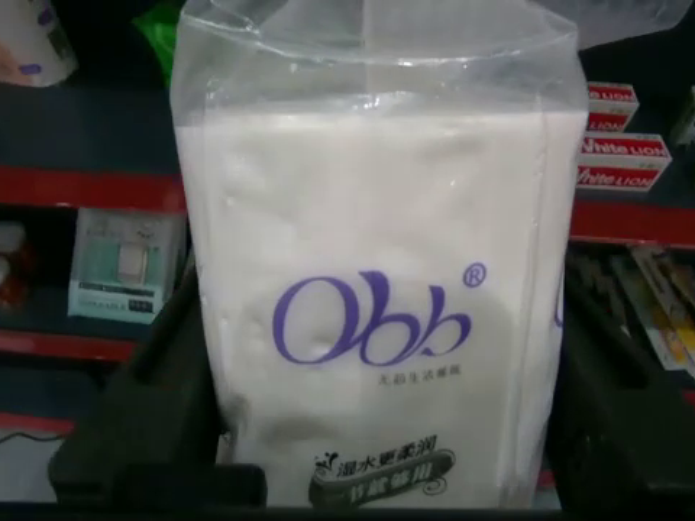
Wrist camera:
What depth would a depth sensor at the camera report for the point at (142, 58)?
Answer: 60.2 centimeters
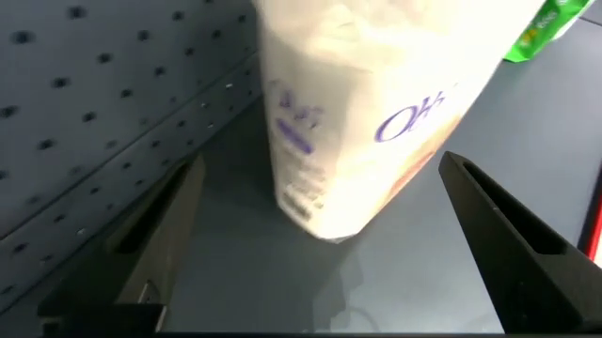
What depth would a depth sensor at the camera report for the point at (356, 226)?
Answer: 22.2 centimeters
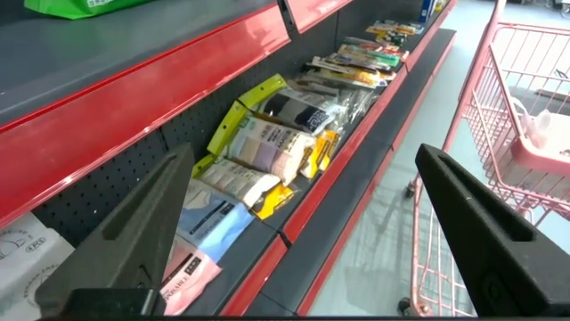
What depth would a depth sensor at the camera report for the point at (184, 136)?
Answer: 69.2 centimeters
